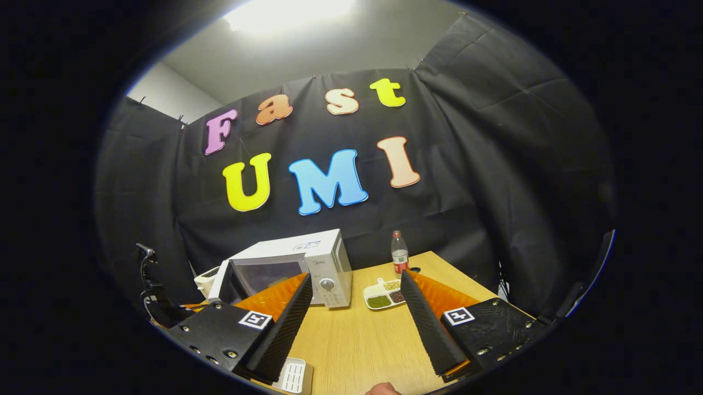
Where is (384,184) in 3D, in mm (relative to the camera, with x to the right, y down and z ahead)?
(150, -92, 843)

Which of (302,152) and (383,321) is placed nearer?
(383,321)

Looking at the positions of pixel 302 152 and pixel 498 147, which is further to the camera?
pixel 302 152

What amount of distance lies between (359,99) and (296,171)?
606 millimetres

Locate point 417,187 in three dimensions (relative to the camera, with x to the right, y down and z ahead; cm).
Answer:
(32.0, -7.9, 84.1)

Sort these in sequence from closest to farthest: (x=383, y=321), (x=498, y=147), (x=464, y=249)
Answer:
(x=383, y=321) < (x=498, y=147) < (x=464, y=249)

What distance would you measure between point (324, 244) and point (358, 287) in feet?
0.841

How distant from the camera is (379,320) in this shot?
385 millimetres

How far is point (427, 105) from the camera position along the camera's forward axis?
849mm

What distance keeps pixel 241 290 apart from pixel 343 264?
15.87 inches

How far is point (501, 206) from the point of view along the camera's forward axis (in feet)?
2.001

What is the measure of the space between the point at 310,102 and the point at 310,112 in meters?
0.093

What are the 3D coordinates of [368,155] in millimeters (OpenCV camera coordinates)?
(72, -259, 852)

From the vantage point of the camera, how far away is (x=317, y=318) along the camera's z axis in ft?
1.414

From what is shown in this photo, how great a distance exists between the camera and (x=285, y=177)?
2.718 ft

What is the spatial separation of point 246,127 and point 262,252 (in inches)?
32.31

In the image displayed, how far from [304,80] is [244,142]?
0.601m

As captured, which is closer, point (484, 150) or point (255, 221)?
point (484, 150)

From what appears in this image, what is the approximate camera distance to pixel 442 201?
81.9cm

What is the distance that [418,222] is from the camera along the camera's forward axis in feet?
2.708

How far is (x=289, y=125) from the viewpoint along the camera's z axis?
2.759ft

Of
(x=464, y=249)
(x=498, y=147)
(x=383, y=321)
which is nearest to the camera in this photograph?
(x=383, y=321)

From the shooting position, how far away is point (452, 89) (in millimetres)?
675
